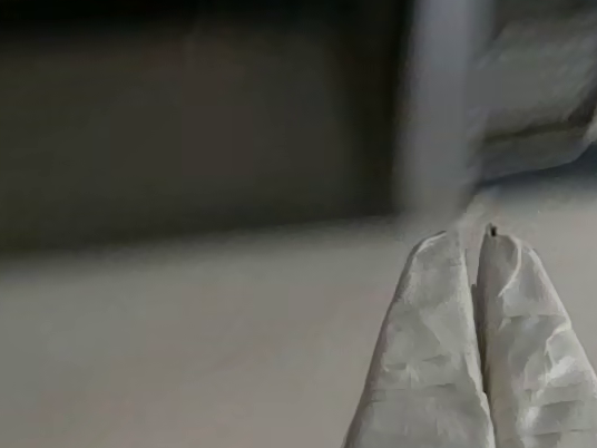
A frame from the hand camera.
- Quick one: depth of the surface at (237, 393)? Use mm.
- 465 millimetres
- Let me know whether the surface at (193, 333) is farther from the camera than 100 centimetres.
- nope
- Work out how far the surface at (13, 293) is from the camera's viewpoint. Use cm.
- 51.8 centimetres
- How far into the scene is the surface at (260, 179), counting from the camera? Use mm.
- 403 millimetres
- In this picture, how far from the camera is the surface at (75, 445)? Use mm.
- 470 millimetres
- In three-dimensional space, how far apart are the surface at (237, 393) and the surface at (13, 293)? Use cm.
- 17.3 centimetres
